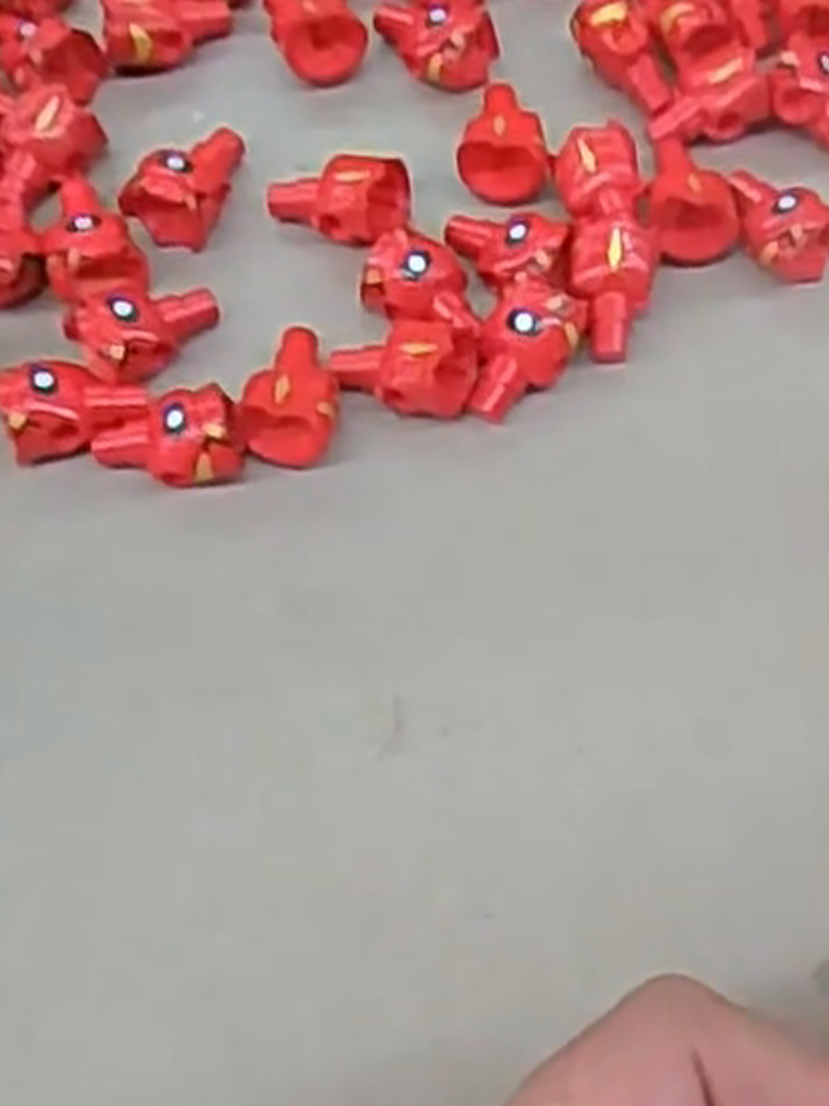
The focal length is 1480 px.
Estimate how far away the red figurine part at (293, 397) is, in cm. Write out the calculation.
Edges: (292, 326), (292, 469)
Real size: about 2.6 cm
Size in pixels = 469 - 326 = 143 px
Distance from the camera = focal length * real size / size in pixels = 1480 * 2.6 / 143 = 26.9 cm
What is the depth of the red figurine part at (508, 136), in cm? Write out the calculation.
Edges: (502, 82), (503, 206)
Real size: about 2.4 cm
Size in pixels = sqrt((503 - 502)^2 + (206 - 82)^2) = 124 px
Distance from the camera = focal length * real size / size in pixels = 1480 * 2.4 / 124 = 28.6 cm
